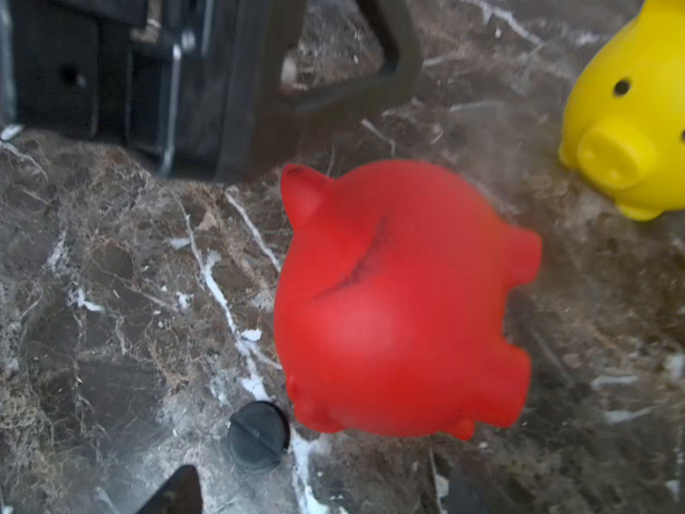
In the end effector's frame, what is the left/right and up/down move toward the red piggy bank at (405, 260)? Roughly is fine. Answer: The sideways and vertical offset from the gripper's axis to the red piggy bank at (405, 260) is 26 mm right and 38 mm up.
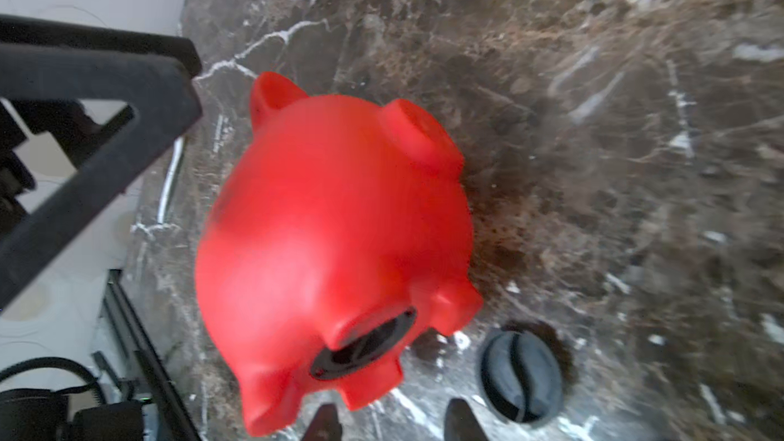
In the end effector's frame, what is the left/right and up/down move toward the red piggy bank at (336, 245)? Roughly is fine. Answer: The sideways and vertical offset from the gripper's axis to the red piggy bank at (336, 245) is 17 mm left and 28 mm up.
